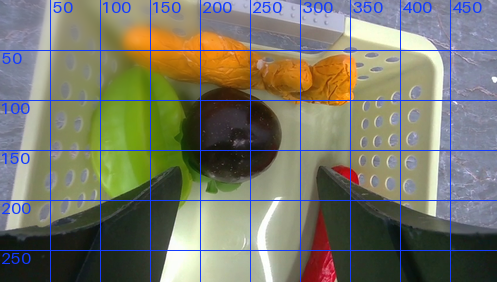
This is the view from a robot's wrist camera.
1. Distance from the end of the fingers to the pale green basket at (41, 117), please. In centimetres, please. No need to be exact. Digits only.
10
